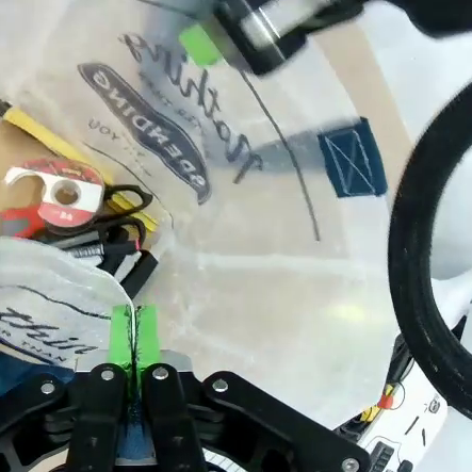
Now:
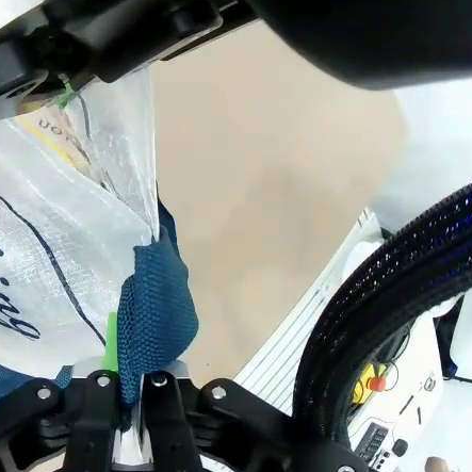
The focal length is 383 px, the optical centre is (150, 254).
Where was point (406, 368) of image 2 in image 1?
[412, 389]
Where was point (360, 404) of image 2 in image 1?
[368, 422]
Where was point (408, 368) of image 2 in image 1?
[414, 389]
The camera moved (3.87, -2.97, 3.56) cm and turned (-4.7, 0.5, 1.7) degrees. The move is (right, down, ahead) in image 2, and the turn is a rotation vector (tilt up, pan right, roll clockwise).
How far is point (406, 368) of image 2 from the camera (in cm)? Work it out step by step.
Same point in image 1: (412, 389)
Lens distortion: too large to triangulate
Depth: about 92.7 cm
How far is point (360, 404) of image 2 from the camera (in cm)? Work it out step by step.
Same point in image 1: (368, 422)
Lens distortion: too large to triangulate
Depth: about 82.9 cm
